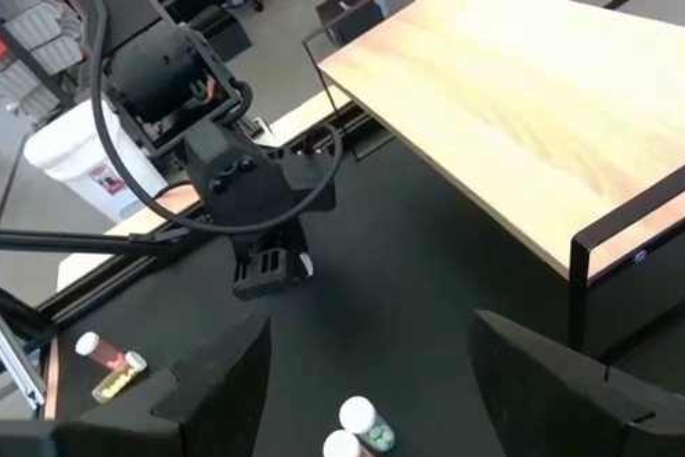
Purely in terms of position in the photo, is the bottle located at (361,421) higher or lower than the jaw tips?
lower
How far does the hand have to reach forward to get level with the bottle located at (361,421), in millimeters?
163 millimeters
